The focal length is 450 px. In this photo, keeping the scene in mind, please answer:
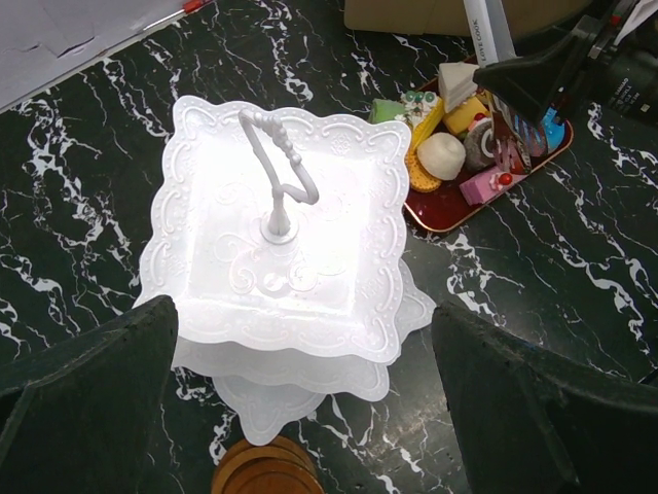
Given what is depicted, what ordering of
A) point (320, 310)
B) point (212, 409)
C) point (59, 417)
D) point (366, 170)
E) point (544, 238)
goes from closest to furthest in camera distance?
point (59, 417) < point (320, 310) < point (366, 170) < point (212, 409) < point (544, 238)

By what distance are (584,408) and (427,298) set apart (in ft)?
1.428

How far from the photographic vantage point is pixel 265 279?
0.835ft

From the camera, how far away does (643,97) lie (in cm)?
35.5

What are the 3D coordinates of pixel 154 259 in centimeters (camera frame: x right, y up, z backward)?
(-9.8, -0.7, -24.6)

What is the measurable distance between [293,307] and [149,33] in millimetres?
516

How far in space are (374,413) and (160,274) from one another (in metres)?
0.324

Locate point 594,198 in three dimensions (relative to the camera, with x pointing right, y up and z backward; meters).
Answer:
(0.330, 0.061, -0.565)

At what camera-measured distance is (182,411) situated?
46.9 centimetres

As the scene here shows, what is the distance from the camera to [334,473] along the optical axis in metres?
0.465

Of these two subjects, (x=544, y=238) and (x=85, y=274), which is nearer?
(x=85, y=274)

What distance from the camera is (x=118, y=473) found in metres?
0.101

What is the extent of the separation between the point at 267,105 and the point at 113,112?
7.74 inches

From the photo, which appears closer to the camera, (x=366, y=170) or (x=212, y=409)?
(x=366, y=170)

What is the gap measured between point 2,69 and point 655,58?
0.681 m

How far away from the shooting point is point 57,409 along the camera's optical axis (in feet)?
0.251

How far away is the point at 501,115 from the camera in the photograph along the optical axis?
483 mm

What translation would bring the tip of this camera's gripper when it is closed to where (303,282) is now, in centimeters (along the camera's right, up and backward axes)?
(-0.6, -0.1, -10.7)

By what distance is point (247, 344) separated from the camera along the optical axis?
0.236 meters

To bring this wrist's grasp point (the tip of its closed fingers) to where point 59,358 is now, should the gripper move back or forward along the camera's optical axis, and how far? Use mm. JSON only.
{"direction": "back", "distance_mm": 61}

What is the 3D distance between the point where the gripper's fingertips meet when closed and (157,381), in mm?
51

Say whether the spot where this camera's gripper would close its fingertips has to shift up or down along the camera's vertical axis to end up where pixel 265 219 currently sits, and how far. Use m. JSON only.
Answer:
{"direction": "up", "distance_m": 0.035}

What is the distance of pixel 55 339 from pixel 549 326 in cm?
56.1

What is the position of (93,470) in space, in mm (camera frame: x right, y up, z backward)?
(-49, -47, -89)

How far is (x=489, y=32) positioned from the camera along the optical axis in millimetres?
414

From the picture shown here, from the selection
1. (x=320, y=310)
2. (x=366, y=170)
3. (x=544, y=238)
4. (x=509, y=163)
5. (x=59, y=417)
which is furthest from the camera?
(x=544, y=238)

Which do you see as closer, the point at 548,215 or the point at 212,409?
the point at 212,409
